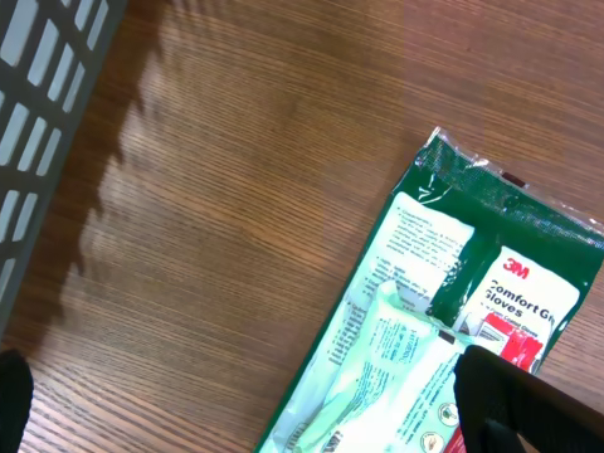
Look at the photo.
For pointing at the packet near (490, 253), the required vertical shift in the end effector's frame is down.
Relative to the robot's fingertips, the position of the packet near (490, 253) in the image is higher.
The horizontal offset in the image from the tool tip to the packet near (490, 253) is 15.4 centimeters right.
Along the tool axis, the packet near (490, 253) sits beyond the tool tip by 14.9 centimeters.
